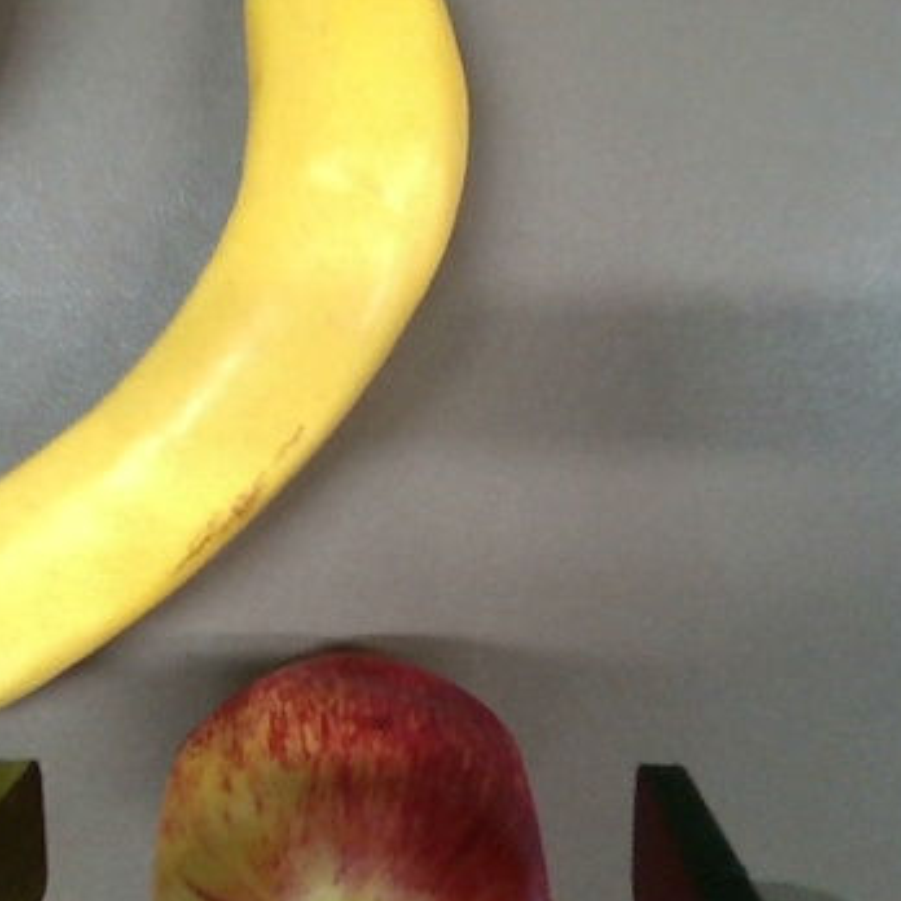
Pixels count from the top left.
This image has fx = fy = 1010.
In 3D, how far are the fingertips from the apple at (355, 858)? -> About 0.7 inches.
